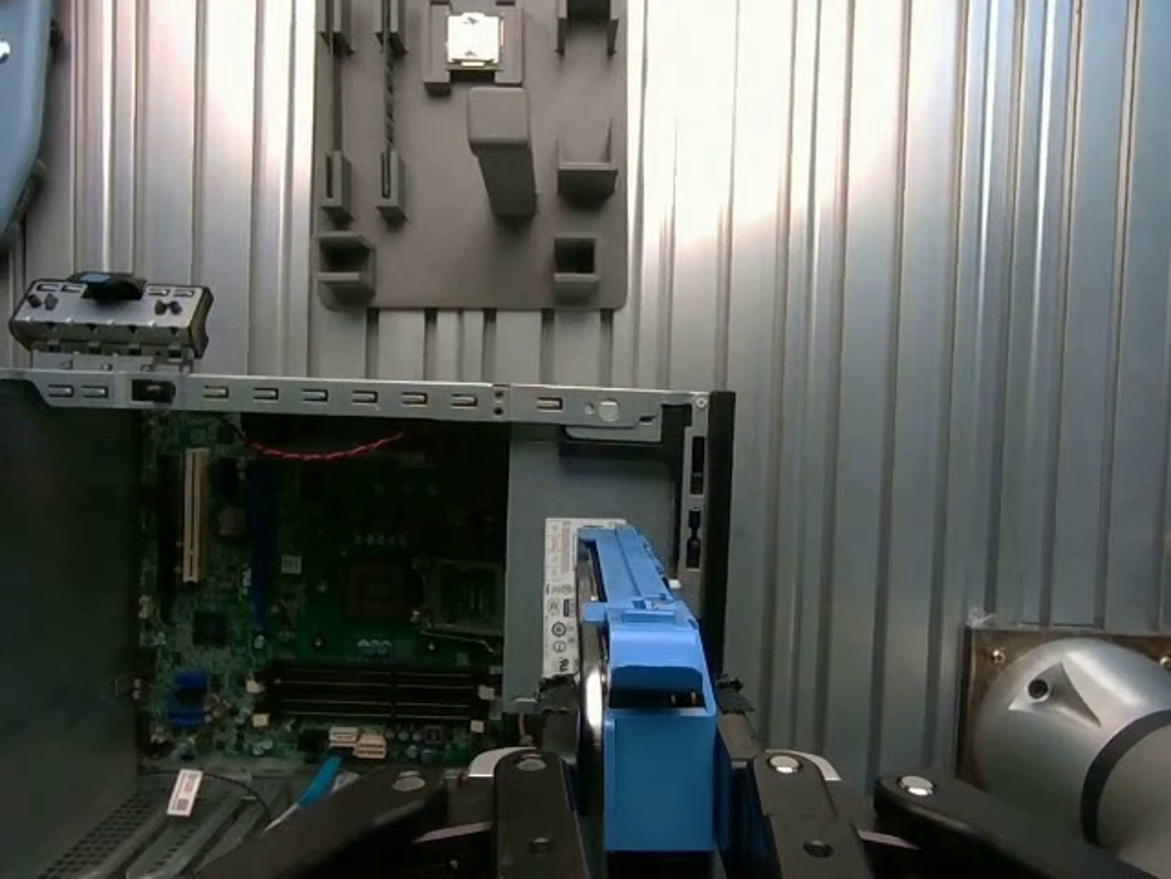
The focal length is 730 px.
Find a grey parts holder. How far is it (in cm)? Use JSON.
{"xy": [526, 163], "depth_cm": 38.7}
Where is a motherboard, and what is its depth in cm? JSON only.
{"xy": [322, 594], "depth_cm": 47.4}
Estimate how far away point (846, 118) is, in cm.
49.5
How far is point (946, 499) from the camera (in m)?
0.501
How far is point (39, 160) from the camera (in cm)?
45.9
